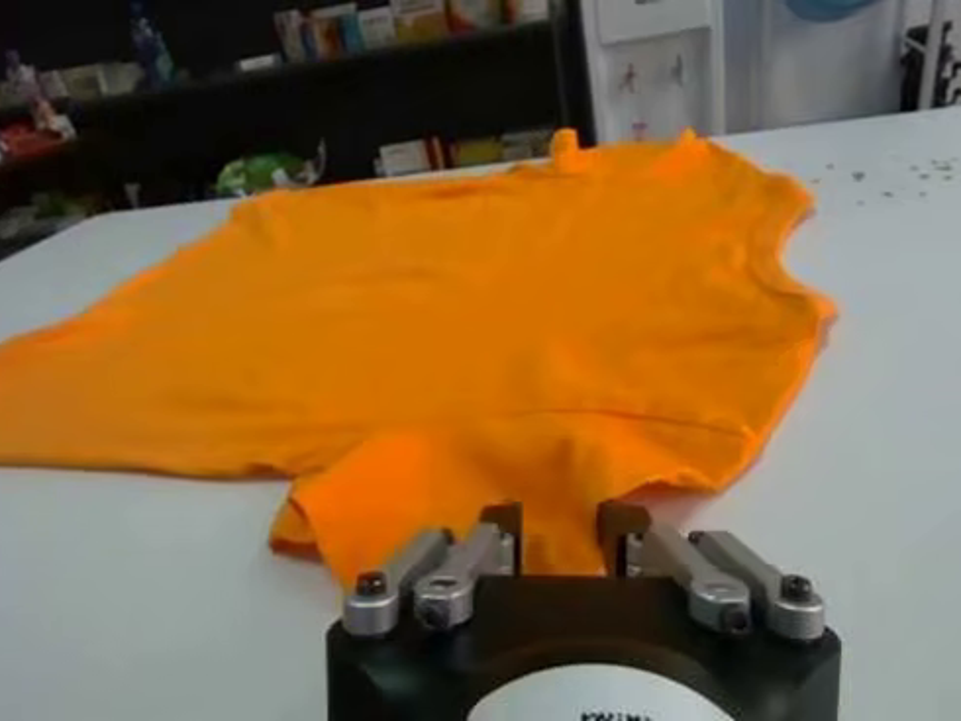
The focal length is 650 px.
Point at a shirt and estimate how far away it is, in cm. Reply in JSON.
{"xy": [485, 314], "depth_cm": 40.3}
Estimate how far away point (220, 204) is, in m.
0.747
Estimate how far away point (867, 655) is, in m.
0.185
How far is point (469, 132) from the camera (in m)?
1.917
